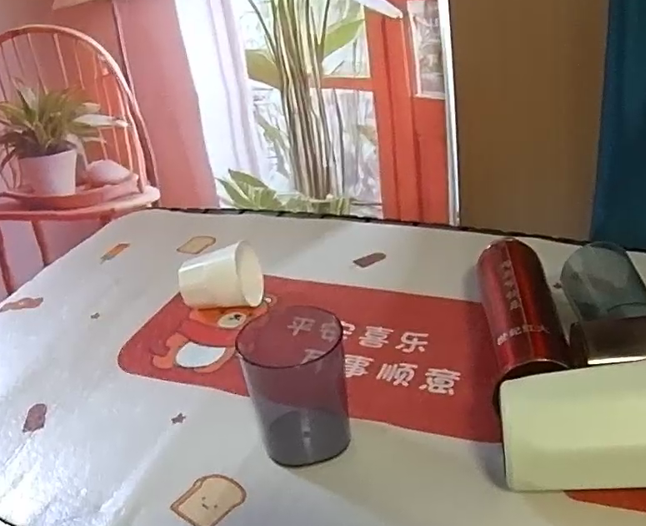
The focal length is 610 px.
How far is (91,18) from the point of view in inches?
36.55

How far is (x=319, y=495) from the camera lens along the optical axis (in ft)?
1.273

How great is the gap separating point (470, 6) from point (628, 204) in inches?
13.31

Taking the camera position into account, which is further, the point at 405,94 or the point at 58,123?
the point at 58,123

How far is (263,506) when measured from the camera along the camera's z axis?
38.4cm

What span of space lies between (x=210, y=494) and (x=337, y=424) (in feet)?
0.328

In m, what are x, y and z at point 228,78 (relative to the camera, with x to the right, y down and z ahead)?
(-0.143, -0.292, 0.939)

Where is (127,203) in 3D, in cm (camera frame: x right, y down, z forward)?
(-35.0, -11.8, 109.5)

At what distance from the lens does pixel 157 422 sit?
0.472 m

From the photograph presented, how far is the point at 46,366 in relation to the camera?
0.566m

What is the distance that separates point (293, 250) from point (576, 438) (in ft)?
1.445

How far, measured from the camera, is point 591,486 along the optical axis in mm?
331

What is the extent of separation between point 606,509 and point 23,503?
41.5 centimetres

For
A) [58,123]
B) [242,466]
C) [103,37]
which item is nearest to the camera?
[242,466]

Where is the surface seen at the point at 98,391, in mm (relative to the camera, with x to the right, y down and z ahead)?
(-199, 107, 519)

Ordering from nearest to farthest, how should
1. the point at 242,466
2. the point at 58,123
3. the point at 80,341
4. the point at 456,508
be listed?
1. the point at 456,508
2. the point at 242,466
3. the point at 80,341
4. the point at 58,123

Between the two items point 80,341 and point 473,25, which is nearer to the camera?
point 80,341

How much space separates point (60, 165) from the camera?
1.086 m

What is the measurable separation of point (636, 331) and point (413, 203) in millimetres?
577

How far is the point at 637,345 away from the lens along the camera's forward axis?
396mm

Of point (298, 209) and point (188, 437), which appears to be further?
point (298, 209)

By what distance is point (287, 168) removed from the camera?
0.994 metres

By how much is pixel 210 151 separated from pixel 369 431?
688 millimetres
